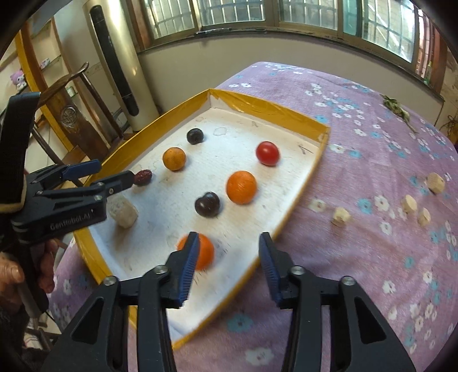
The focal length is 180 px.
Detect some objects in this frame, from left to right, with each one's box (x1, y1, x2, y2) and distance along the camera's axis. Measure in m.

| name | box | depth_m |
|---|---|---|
| white yellow-edged tray | [75, 89, 330, 347] | 0.251 |
| small wooden block | [107, 193, 138, 228] | 0.173 |
| orange fruit | [163, 147, 186, 171] | 0.215 |
| orange fruit | [177, 233, 214, 271] | 0.146 |
| dark purple fruit | [187, 128, 204, 145] | 0.249 |
| dark purple fruit | [195, 192, 220, 217] | 0.178 |
| orange fruit | [226, 171, 257, 205] | 0.177 |
| red tomato | [256, 141, 280, 166] | 0.208 |
| small wooden block | [331, 207, 351, 227] | 0.156 |

